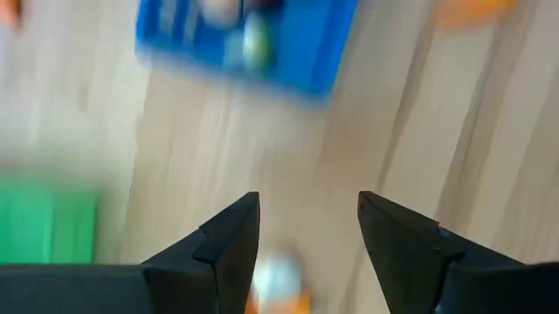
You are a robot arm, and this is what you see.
1. Across and up/down, how far is the blue basket seen at column 307, row 52 from where the TCP is pointing?
0.008 m to the right and 0.059 m up.
2. Let me know the depth of the blue basket seen at column 307, row 52.
0.197 m.
